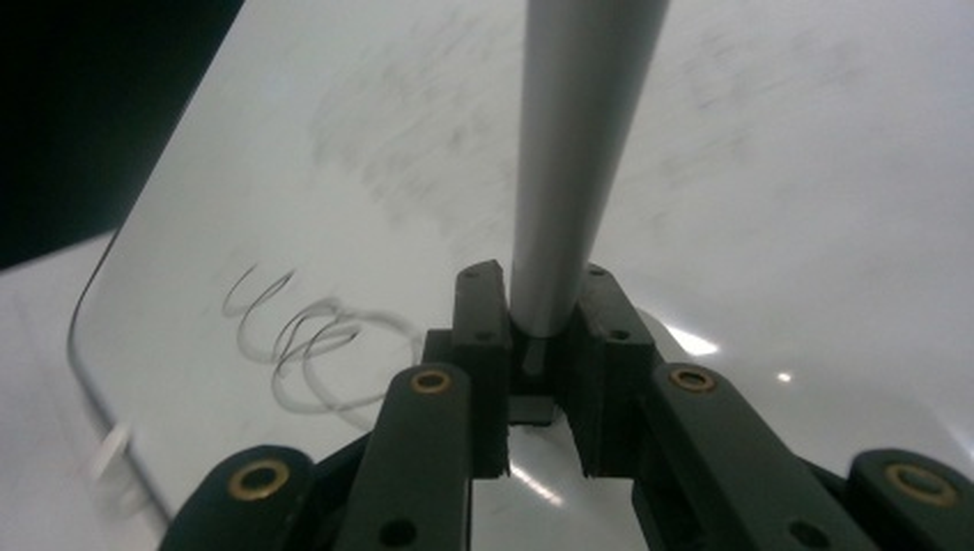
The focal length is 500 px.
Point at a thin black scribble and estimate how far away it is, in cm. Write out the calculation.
Position in the image: (336, 322)
Opposite edges: (289, 409), (334, 298)
Apparent size = sqrt((334 - 289)**2 + (409 - 298)**2) = 120 px
Actual size ~ 3.8 cm
Depth = focal length * actual size / apparent size = 500 * 3.8 / 120 = 15.8 cm
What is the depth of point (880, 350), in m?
0.09
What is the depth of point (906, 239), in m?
0.09
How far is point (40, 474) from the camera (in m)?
0.23
